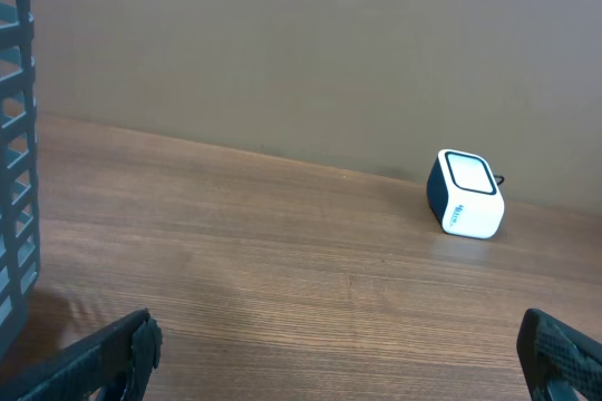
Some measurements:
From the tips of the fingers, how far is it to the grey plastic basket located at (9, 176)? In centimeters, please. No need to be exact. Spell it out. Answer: twenty centimetres
